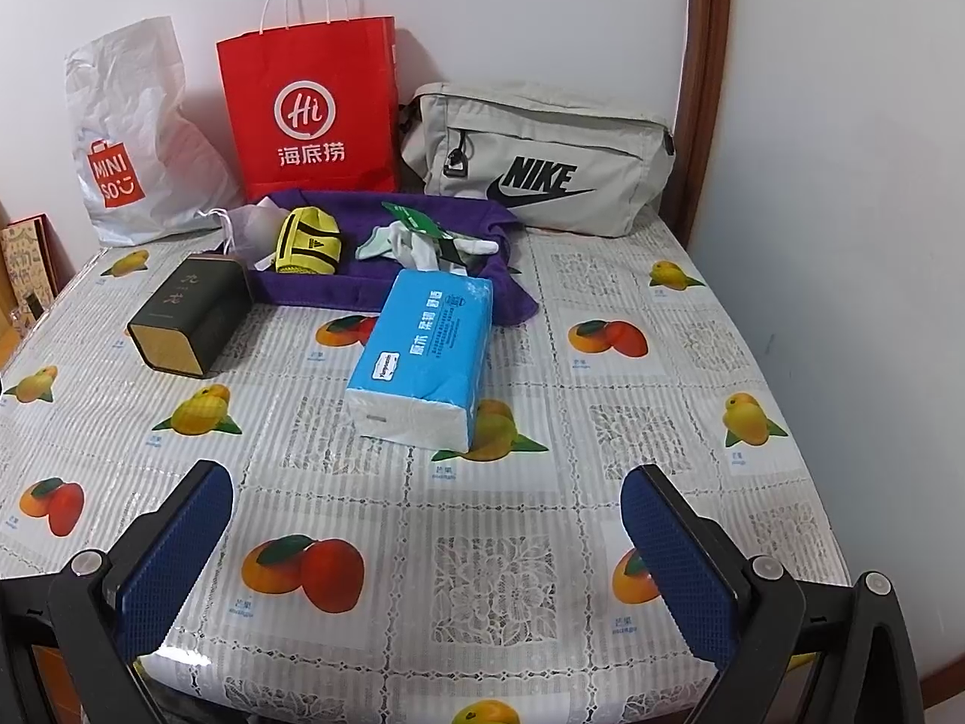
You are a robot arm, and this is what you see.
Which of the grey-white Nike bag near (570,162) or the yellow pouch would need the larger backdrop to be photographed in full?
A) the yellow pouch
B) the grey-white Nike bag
B
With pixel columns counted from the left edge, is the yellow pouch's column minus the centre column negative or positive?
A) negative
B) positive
A
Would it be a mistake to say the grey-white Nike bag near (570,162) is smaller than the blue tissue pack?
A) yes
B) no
A
